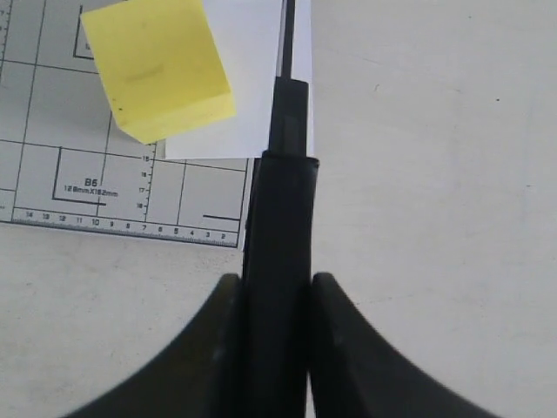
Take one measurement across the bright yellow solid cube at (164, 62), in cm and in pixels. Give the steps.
Actual size: about 5.9 cm
Endpoints: (103, 83), (215, 45)
Size in the image = sqrt((215 - 103)^2 + (83 - 45)^2) = 118 px
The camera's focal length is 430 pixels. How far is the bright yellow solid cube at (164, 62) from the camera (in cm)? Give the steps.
Distance = focal length * actual size / size in the image = 430 * 5.9 / 118 = 21.5 cm
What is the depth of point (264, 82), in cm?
28.2
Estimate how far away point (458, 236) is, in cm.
32.5
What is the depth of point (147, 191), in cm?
27.5
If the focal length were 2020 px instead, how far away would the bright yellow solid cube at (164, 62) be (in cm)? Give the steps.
Distance = focal length * actual size / size in the image = 2020 * 5.9 / 118 = 101.0 cm
